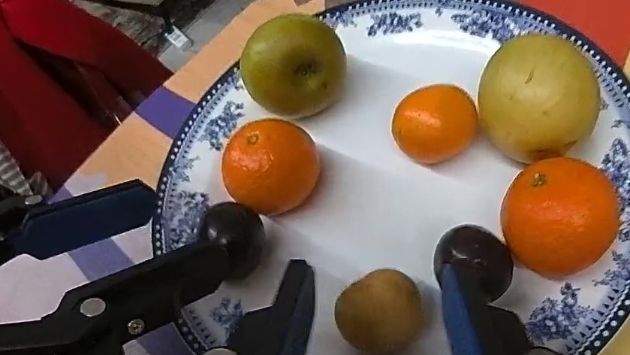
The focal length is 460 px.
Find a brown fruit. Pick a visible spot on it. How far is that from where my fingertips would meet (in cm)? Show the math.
Where the fingertips would meet: pixel (382, 276), depth: about 12.9 cm
Brown fruit: pixel (379, 311), depth: about 13.1 cm
Forward = object depth - fingertip depth = 13.1 - 12.9 = 0.2 cm
Right of the fingertips: about -0.1 cm
Down from the fingertips: about 1.2 cm
Straight-line distance = sqrt(forward^2 + right^2 + down^2) = sqrt(0.2^2 + (-0.1)^2 + 1.2^2) = 1.2 cm
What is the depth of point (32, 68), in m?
0.35
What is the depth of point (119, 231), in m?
0.15
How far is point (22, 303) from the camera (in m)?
0.18
